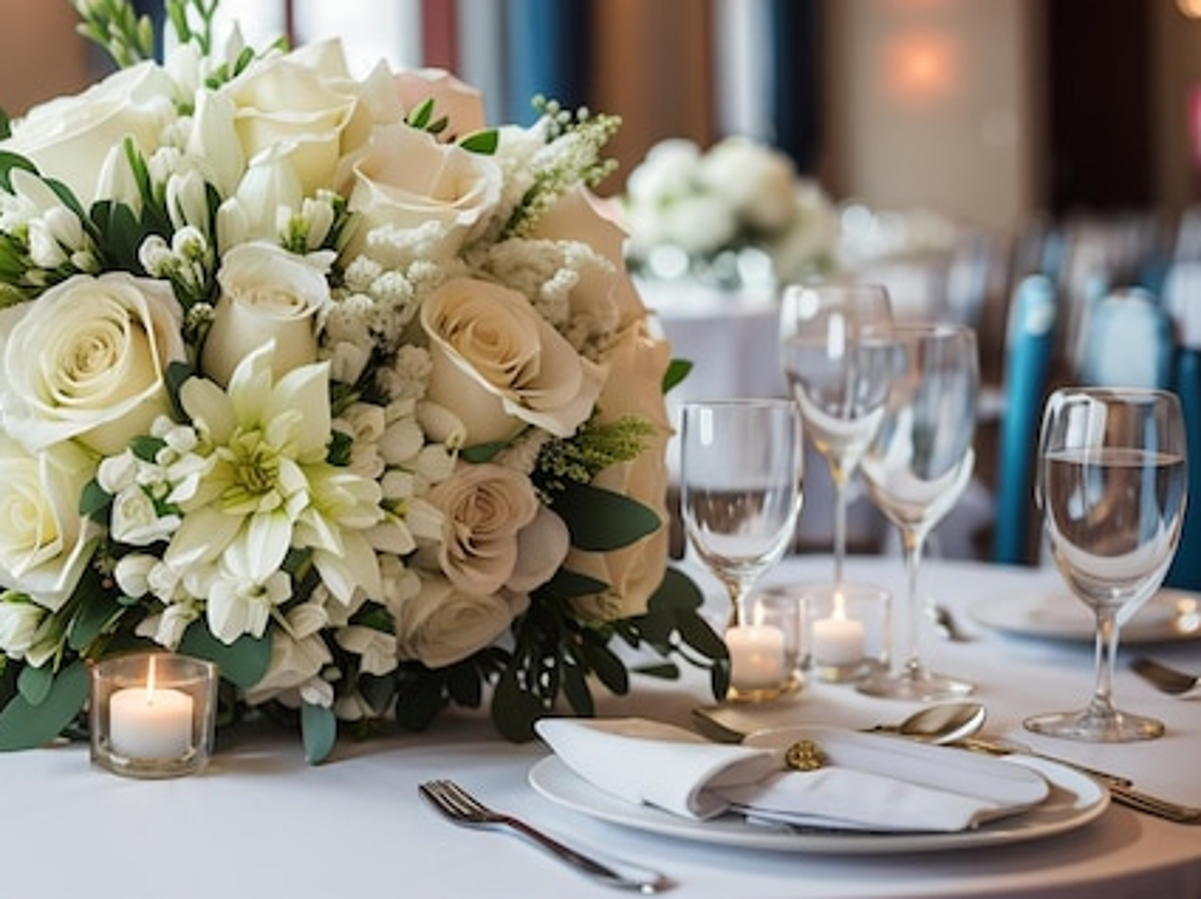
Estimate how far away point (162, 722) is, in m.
1.153
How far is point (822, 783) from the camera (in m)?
1.021
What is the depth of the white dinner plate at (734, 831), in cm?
99.3
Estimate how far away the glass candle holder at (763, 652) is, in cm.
135.3
